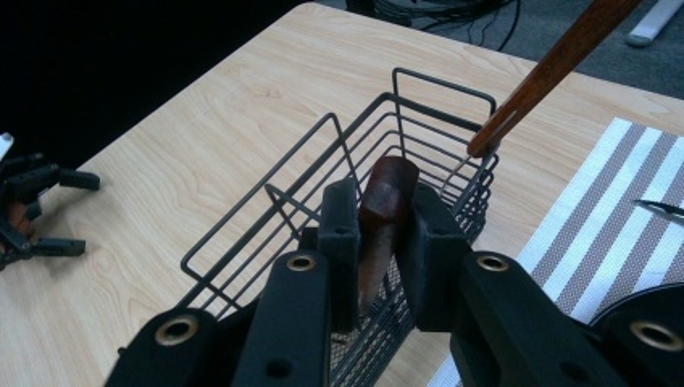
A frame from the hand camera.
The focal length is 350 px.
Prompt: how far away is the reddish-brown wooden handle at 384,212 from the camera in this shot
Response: About 8.6 centimeters

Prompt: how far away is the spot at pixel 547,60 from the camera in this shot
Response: About 13.4 centimeters

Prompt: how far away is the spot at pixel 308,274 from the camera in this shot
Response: About 6.7 centimeters

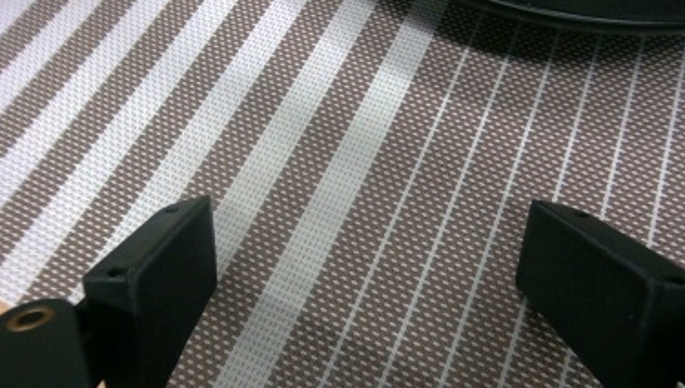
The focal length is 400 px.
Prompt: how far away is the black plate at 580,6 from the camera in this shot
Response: About 11.0 centimeters

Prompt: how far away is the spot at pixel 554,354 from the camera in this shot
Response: About 9.6 centimeters

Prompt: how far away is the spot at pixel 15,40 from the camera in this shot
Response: About 13.2 centimeters

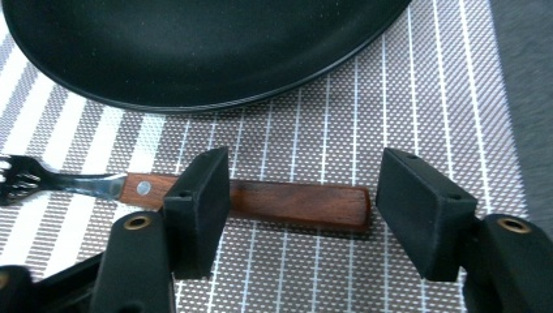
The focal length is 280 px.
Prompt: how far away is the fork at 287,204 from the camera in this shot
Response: About 10.5 centimeters

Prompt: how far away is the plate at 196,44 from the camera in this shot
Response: About 13.7 centimeters

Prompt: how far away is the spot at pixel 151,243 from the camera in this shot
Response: About 5.9 centimeters

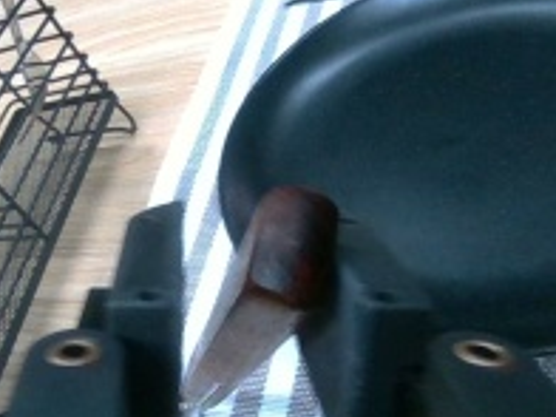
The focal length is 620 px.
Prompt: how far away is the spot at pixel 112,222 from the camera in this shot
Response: About 33.5 centimeters

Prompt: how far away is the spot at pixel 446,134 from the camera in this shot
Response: About 28.0 centimeters

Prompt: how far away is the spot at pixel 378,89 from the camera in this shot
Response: About 31.1 centimeters

